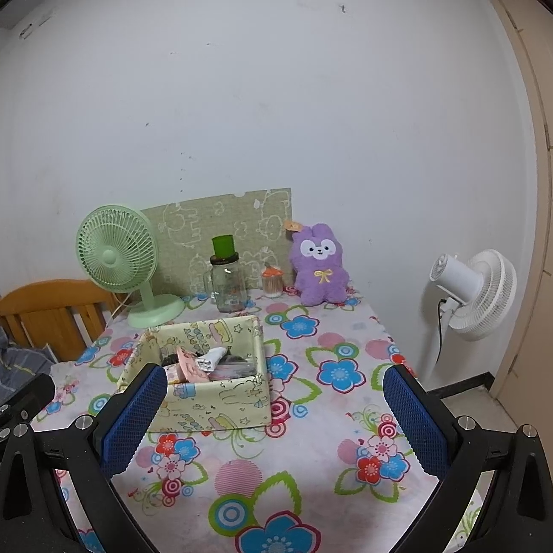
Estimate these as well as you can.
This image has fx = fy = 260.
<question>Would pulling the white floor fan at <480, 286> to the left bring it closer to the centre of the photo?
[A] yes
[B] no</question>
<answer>[A] yes</answer>
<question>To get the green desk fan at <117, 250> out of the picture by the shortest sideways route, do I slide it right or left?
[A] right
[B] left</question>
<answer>[B] left</answer>
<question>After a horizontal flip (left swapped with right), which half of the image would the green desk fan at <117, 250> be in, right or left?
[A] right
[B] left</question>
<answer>[A] right</answer>
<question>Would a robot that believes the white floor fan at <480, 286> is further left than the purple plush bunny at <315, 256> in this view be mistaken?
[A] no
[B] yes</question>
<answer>[B] yes</answer>
